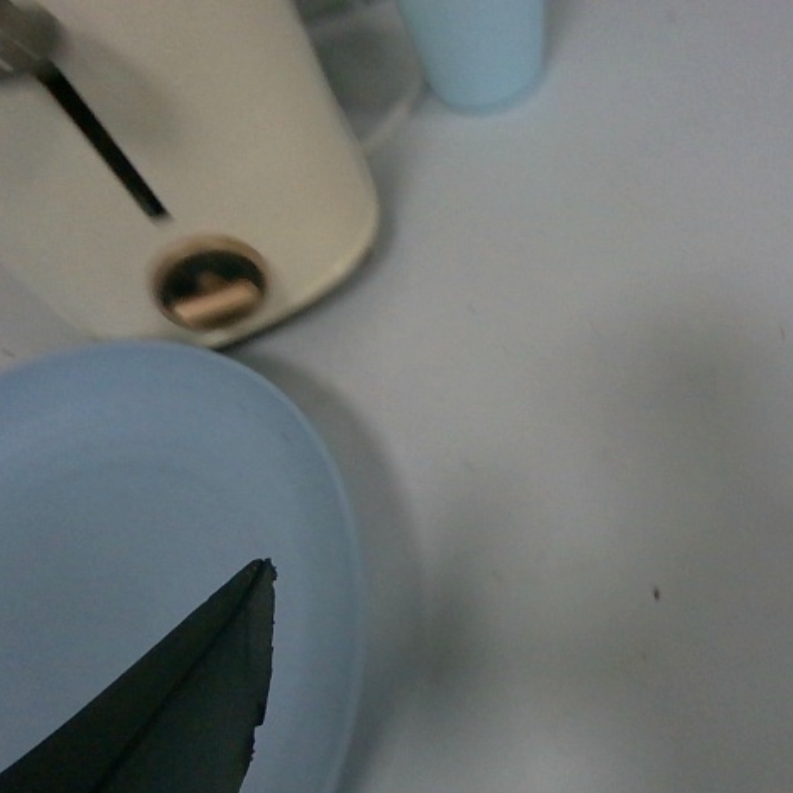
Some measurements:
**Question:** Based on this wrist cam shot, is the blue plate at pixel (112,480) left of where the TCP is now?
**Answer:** Yes

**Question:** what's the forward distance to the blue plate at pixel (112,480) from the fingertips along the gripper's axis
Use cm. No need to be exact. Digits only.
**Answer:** 12

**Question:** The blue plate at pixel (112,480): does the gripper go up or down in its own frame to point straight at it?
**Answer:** down

